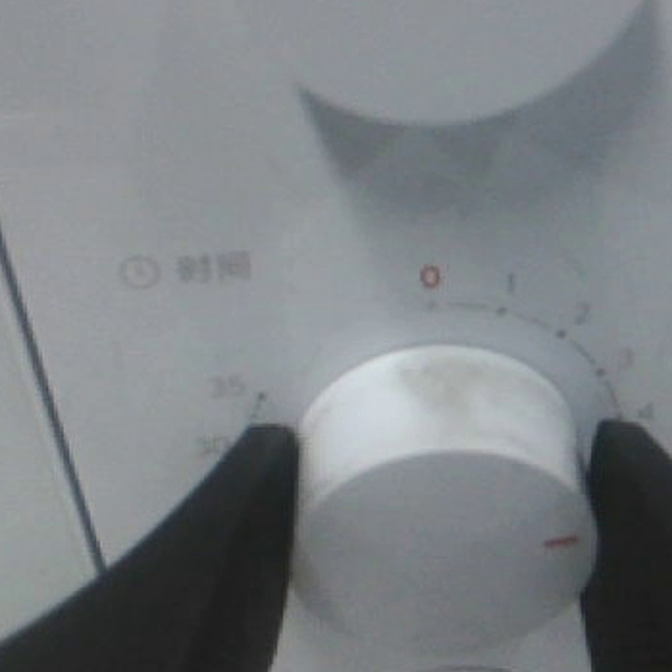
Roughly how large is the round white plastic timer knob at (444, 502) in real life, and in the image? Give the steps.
Real size ≈ 3.7 cm
Endpoints: (444, 345), (444, 651)
Size in pixels = 651 - 345 = 306 px
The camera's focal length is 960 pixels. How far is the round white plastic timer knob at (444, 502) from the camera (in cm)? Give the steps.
Distance from the camera = focal length · real size / size in pixels = 960 · 3.7 / 306 = 11.6 cm
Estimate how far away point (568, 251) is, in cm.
10.9
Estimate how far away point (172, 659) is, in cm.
6.7
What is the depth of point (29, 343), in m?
0.11
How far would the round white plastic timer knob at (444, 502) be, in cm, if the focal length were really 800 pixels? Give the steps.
Distance from the camera = focal length · real size / size in pixels = 800 · 3.7 / 306 = 9.7 cm
